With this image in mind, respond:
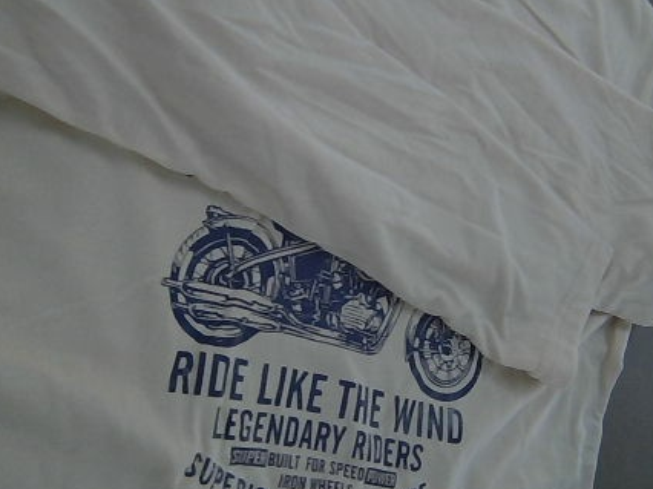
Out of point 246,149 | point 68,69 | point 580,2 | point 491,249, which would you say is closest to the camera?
point 68,69

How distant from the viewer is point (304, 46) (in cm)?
31.6

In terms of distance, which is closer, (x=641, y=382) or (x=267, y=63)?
(x=267, y=63)

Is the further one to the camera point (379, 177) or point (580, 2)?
point (580, 2)

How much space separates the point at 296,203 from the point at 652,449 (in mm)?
296

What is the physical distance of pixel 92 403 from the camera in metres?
0.261

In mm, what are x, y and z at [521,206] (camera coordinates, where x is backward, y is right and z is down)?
(-384, 105, -21)

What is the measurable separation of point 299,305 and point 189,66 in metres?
0.110

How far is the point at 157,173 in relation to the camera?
0.280 metres

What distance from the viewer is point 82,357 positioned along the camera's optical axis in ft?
0.854

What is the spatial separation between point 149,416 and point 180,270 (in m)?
0.057

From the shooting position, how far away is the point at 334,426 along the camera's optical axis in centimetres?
31.7

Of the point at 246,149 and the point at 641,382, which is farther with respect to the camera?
the point at 641,382

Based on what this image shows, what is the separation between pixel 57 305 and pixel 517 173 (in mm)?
243

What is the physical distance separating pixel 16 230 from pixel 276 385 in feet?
0.399

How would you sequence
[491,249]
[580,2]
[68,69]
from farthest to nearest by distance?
1. [580,2]
2. [491,249]
3. [68,69]

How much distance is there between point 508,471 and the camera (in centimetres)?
37.4

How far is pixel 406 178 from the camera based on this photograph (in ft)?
1.125

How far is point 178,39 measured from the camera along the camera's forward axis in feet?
0.929

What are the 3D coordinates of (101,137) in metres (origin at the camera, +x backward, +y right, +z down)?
(-0.267, -0.084, -0.040)

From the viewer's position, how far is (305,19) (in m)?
0.317

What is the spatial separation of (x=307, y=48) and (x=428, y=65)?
0.070 m

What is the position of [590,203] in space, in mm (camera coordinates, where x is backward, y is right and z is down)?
(-416, 155, -24)
